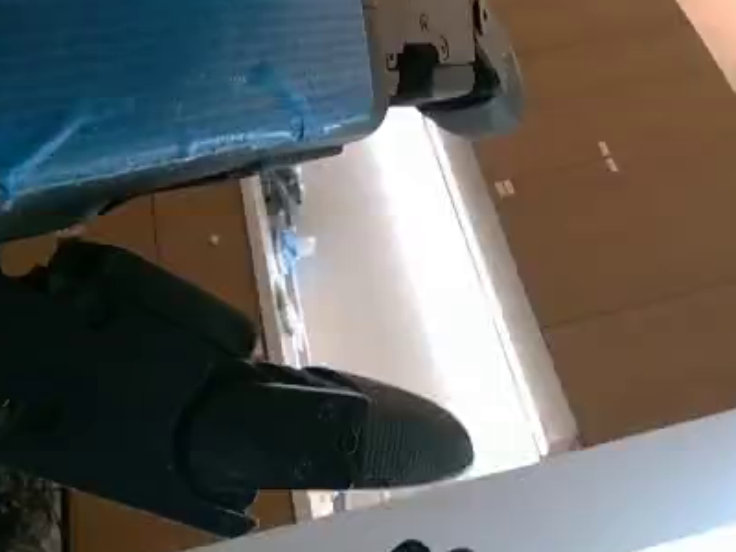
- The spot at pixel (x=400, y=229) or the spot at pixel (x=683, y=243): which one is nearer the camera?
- Pretty sure it's the spot at pixel (x=683, y=243).
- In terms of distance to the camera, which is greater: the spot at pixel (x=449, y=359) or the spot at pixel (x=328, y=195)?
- The spot at pixel (x=328, y=195), I'd say.
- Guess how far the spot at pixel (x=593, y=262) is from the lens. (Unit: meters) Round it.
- Looks like 2.0 m.
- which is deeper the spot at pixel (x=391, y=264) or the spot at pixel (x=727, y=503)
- The spot at pixel (x=391, y=264) lies farther out.
